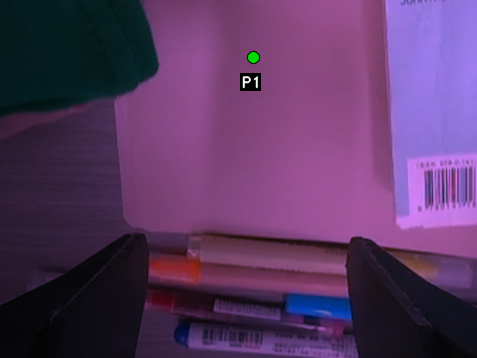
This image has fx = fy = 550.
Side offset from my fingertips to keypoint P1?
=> 0.2cm to the right.
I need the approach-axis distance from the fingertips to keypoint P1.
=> 8.4cm.
